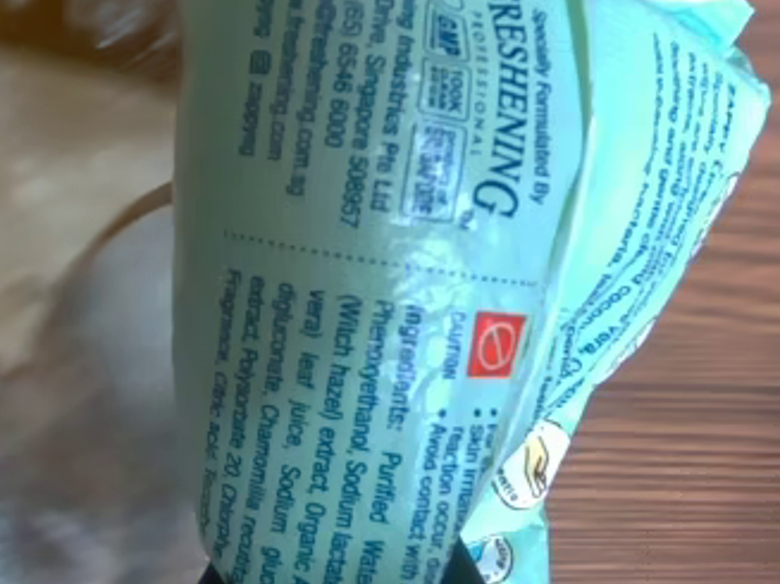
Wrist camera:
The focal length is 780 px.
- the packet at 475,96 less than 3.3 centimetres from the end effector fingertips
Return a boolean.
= false
